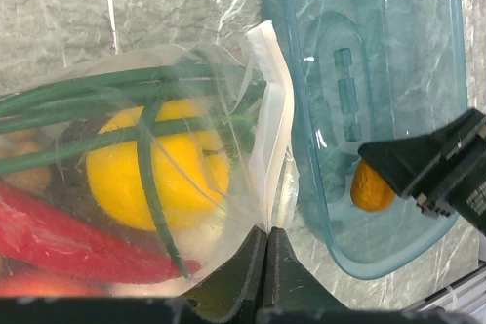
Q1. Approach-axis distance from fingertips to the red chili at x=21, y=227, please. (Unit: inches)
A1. Roughly 2.1 inches ahead of the tips.

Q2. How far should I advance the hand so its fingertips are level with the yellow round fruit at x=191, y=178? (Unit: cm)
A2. 9.6 centimeters ahead.

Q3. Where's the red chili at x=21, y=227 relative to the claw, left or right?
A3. Easy: left.

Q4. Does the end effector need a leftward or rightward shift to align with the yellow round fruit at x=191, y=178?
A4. From what I can see, left.

